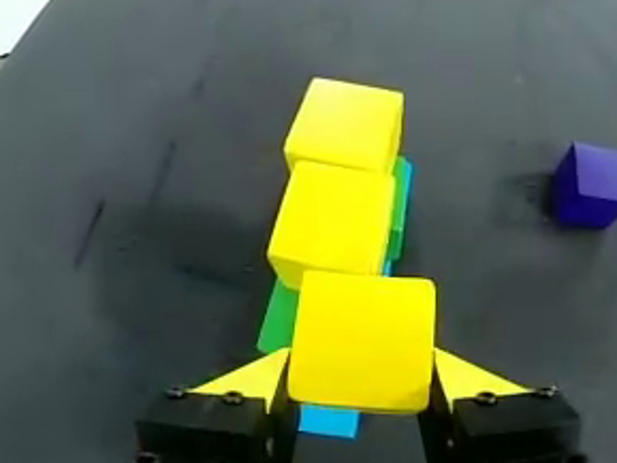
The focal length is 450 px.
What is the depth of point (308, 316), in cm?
9.8
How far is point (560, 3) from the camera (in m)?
0.305
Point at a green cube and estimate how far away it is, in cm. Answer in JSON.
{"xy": [278, 325], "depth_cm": 13.6}
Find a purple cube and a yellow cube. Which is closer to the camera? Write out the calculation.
Purple cube: at (590, 186), depth ≈ 19.2 cm
Yellow cube: at (364, 329), depth ≈ 9.6 cm
Depths: 9.6 < 19.2
Closer: yellow cube
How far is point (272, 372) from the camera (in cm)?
9.2
